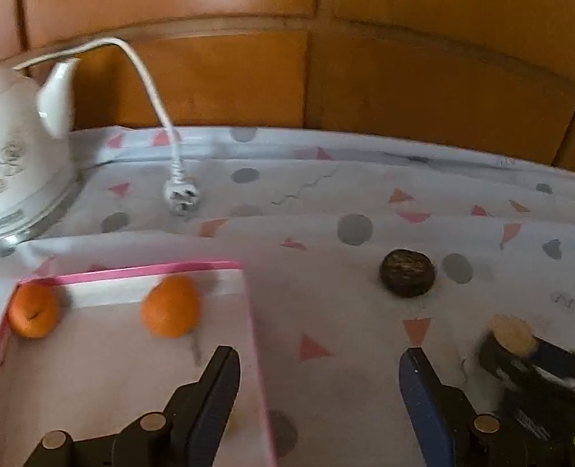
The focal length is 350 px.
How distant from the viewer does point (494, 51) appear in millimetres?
334

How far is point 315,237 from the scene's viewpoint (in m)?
0.294

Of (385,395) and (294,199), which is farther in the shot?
(294,199)

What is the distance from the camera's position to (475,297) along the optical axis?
26.5cm

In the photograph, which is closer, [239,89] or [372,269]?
[372,269]

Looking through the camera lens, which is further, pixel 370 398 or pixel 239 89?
pixel 239 89

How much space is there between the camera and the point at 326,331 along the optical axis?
0.767ft

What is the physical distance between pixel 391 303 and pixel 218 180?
21.8 centimetres

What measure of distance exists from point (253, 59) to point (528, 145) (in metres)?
0.394

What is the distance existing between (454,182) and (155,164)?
1.146 ft

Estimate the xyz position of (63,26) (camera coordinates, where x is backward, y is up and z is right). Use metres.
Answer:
(-0.312, 0.258, -0.280)

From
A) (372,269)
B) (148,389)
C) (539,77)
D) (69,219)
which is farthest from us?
(539,77)

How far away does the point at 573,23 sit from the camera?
0.280 m

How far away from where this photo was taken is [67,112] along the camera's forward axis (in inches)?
11.57

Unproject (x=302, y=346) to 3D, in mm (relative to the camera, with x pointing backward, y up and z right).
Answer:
(-224, -74, 10)

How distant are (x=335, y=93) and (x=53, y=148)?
1.044 ft

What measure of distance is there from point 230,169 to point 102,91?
204 mm

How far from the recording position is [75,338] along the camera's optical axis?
0.213 m

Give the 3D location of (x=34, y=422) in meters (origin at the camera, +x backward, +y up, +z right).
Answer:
(-0.161, -0.118, -0.171)

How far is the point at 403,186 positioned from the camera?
36.9cm

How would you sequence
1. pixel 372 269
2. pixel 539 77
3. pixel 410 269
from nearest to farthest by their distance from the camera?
pixel 410 269 < pixel 372 269 < pixel 539 77

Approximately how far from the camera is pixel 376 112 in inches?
15.89
